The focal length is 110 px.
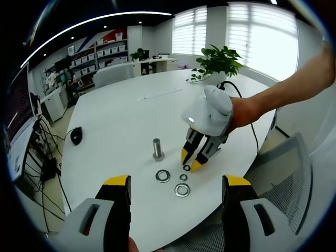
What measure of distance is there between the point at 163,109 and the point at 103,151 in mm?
314

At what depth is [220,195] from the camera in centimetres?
21.6

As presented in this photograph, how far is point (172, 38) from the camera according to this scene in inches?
122.33

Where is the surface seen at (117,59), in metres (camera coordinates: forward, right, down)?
(3.080, -2.004, -2.490)

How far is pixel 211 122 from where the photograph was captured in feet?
0.53

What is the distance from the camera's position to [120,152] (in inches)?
12.34

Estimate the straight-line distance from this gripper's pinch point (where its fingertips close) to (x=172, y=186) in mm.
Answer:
148

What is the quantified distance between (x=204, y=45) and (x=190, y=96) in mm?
2926

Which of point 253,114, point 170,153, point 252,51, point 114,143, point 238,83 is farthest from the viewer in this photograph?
point 252,51

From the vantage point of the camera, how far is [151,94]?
65.3cm

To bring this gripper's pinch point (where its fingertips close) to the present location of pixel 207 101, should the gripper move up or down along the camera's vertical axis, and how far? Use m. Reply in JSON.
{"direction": "up", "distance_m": 0.098}

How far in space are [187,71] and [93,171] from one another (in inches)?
53.68

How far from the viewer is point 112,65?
3063 millimetres

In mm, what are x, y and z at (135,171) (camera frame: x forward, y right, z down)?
(268, -102, 114)

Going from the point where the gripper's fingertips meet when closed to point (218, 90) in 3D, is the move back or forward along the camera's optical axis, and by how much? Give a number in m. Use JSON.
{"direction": "forward", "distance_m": 0.023}

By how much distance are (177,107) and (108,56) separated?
428.9cm

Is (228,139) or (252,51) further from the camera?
(252,51)

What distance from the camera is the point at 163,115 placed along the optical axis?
0.47 meters

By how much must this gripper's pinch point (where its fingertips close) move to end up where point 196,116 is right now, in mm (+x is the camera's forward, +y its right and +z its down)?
(51, 32, -77)

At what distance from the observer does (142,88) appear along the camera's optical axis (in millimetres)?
734

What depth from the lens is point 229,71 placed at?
784mm

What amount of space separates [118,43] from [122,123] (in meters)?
4.45

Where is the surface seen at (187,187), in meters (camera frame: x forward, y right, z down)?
(0.238, 0.034, 0.140)

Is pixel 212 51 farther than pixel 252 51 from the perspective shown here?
No

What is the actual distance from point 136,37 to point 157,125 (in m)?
4.57

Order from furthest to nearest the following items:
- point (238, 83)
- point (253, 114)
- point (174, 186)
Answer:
1. point (238, 83)
2. point (174, 186)
3. point (253, 114)

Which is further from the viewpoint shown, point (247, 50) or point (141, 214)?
point (247, 50)
